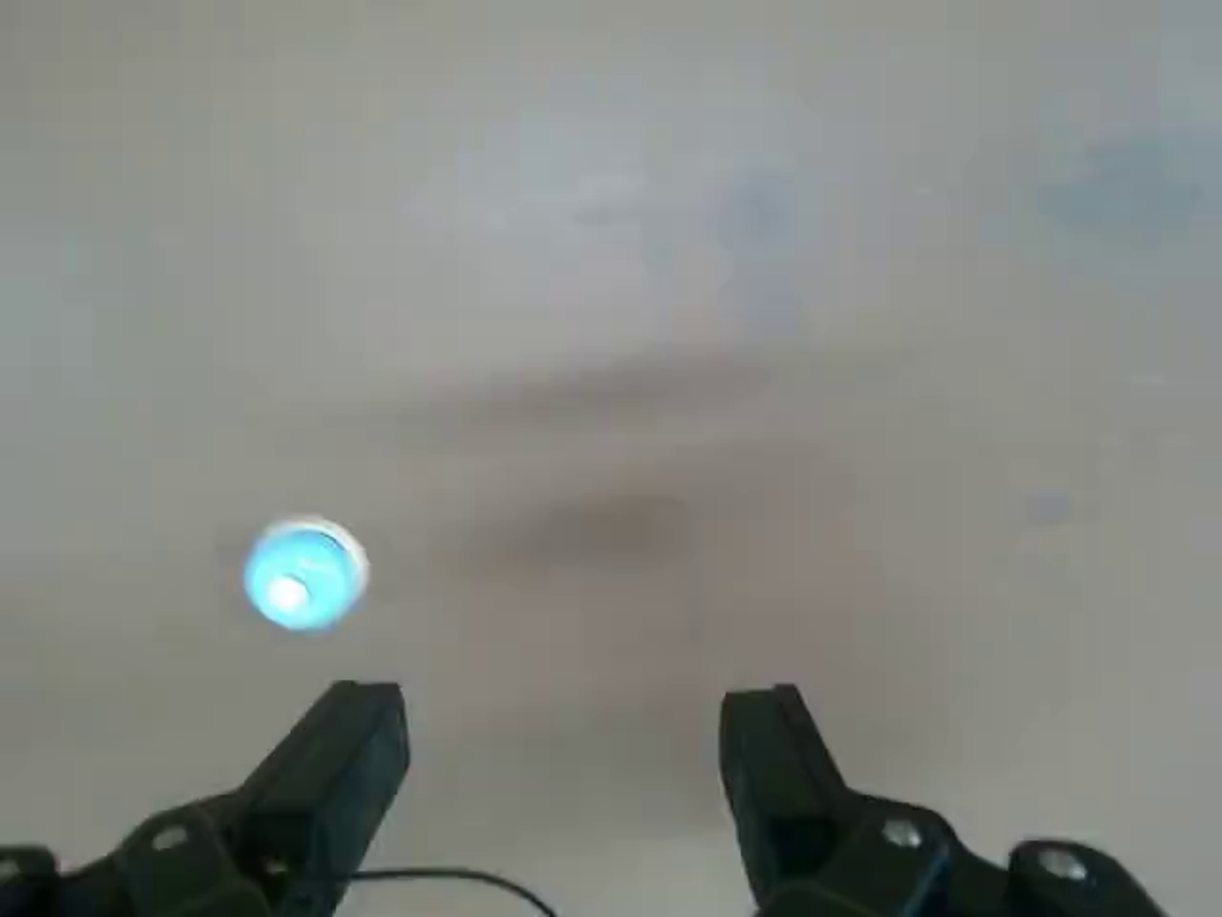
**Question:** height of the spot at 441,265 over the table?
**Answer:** 0 mm

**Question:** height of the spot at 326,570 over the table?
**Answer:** 27 mm

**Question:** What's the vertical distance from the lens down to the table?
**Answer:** 421 mm

